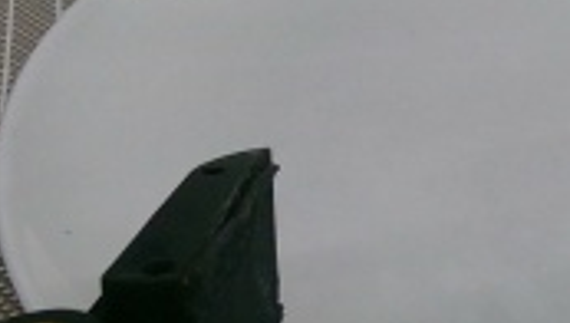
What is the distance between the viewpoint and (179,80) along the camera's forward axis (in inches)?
7.19

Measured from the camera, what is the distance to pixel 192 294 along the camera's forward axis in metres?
0.070

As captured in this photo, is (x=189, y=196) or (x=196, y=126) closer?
(x=189, y=196)

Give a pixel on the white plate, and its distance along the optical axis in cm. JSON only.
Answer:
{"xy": [462, 64], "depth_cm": 18.7}

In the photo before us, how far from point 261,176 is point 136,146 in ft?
0.257

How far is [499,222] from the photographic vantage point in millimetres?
149

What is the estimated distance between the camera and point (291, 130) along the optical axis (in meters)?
0.171

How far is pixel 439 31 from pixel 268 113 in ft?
0.189

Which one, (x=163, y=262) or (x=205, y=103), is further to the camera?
(x=205, y=103)

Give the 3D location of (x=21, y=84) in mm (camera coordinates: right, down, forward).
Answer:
(-56, -17, 165)

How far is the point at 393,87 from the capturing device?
0.594ft

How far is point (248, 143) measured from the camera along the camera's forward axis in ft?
0.552

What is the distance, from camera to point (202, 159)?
165 mm

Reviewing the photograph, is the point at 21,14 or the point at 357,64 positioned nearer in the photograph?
the point at 357,64

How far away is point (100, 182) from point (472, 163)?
0.267 feet

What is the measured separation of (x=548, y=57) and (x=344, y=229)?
8.3 centimetres

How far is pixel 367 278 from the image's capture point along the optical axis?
0.461 feet

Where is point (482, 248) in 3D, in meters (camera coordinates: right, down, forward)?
(0.041, 0.018, 0.144)
